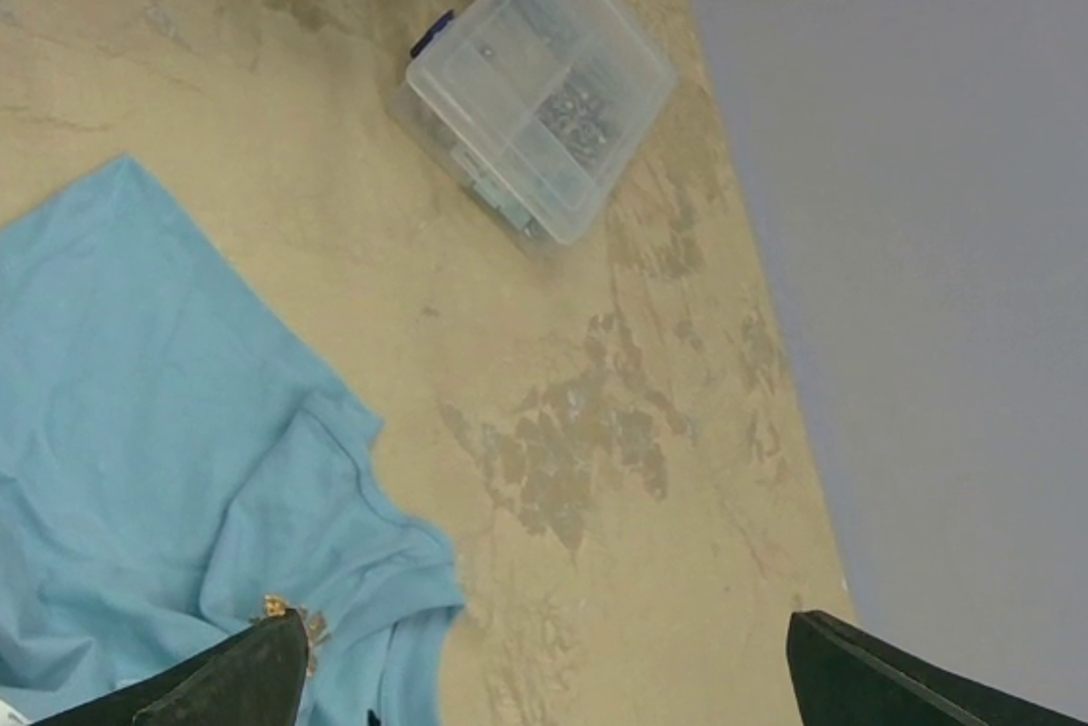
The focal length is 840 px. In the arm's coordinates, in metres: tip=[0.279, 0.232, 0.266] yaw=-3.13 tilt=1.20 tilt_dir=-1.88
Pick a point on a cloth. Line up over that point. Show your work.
Cloth: at (110, 436)
Where the gripper would land: (146, 678)
Offset right in the picture ≈ -0.029 m
Offset up in the picture ≈ 0.094 m
Picture right, in the arm's axes = (cos(yaw), sin(yaw)) = (cos(-3.13), sin(-3.13)) = (-1.000, -0.012)
Picture up, in the arm's axes = (-sin(yaw), cos(yaw)) = (0.012, -1.000)
Move = offset right × picture right + offset up × picture up = -0.029 × (-1.000, -0.012) + 0.094 × (0.012, -1.000) = (0.030, -0.094) m
New position = tip + move = (0.279, 0.232) + (0.030, -0.094) = (0.309, 0.138) m
Length of the move = √(0.030² + (-0.094)²) = 0.099 m
Lined up before the move (within 0.02 m)? 0.099 ≥ 0.02, so no
